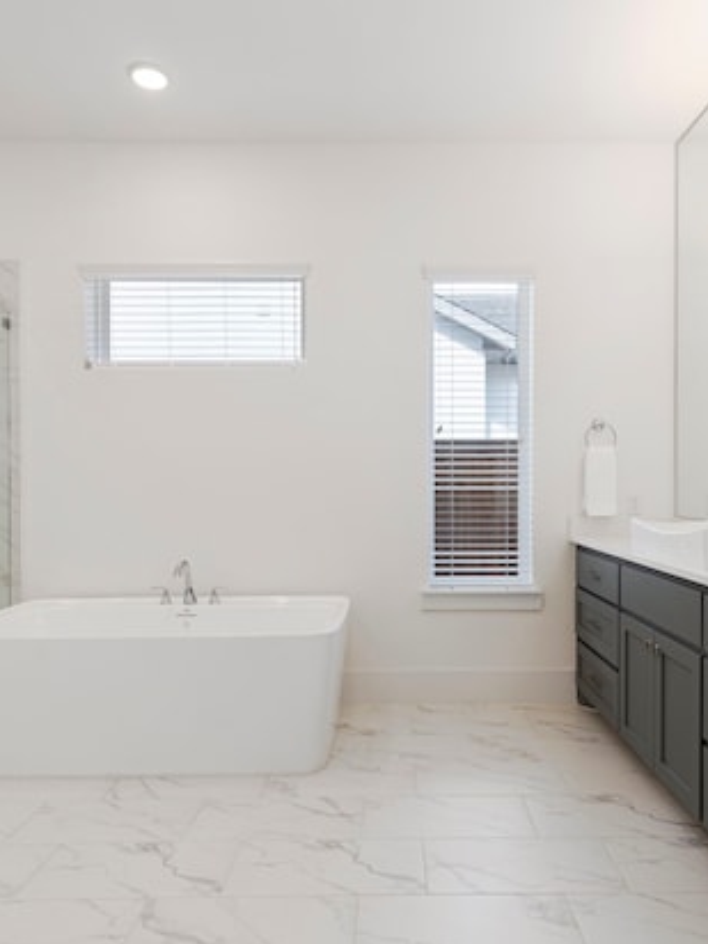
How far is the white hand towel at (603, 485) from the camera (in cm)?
342.4
